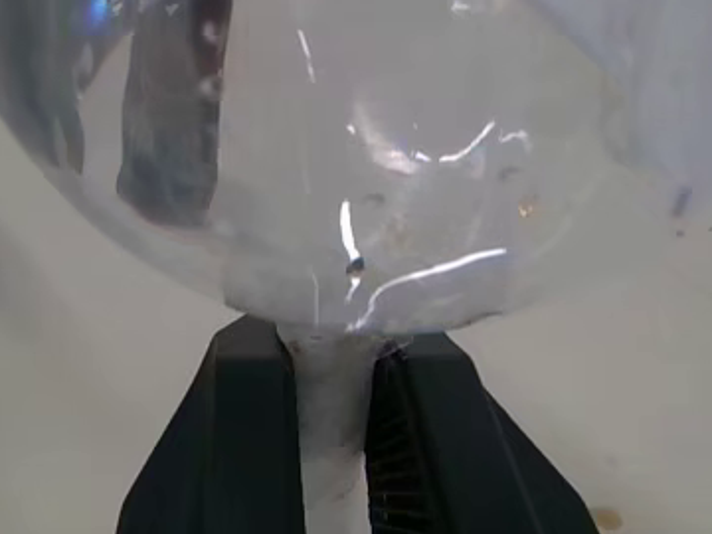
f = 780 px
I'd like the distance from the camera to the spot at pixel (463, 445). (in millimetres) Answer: approx. 70 mm
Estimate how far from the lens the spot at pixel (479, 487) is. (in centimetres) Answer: approx. 6.8 cm
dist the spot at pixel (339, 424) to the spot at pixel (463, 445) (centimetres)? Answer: approx. 1.5 cm
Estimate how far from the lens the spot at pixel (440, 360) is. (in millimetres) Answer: approx. 76 mm
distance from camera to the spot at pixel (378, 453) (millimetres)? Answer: approx. 96 mm
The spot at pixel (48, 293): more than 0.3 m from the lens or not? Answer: no
